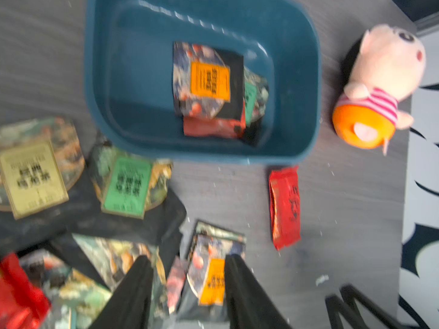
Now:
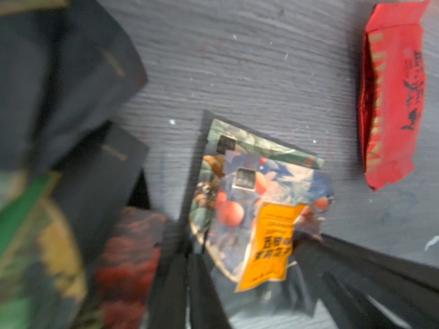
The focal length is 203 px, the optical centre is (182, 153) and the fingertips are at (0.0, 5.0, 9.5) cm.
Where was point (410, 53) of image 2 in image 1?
[291, 187]
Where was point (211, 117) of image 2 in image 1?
[198, 220]
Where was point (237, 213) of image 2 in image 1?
[200, 263]
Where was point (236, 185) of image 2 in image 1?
[201, 250]
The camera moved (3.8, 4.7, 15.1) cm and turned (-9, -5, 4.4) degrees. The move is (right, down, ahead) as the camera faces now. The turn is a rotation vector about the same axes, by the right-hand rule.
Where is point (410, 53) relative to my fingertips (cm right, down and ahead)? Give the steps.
Same point in image 1: (291, 187)
Lens distortion: small
Without the rotation = (291, 187) rotated by (9, 5, -4.4) degrees = (315, 146)
Shift in x = 315 - 410 = -95 px
Pixels from centre = 315 - 182 = 133 px
Depth = (focal length * move right - pixels from centre * move ahead) / shift = (203 * 3.8 - 133 * 15.1) / (-95) = (771.4 - 2008.3) / (-95) = -1236.9 / (-95) = 13.0 cm
Right of the camera ~ 14.7 cm
Down from the camera ~ -6.1 cm
Offset = (right, down, depth) - fingertips = (14.7, -6.1, 13.0) - (0.0, 5.0, 9.5) = (14.7, -11.1, 3.5) cm
Between the fingers? no
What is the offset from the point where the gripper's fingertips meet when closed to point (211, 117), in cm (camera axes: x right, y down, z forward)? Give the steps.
Same point in image 1: (198, 220)
Lens distortion: small, but non-square pixels can throw off triangulation
Estimated depth ~ 9.9 cm
Right of the camera ~ 1.4 cm
Down from the camera ~ -1.6 cm
Offset = (right, down, depth) - fingertips = (1.4, -1.6, 9.9) - (0.0, 5.0, 9.5) = (1.4, -6.6, 0.4) cm
Between the fingers? no
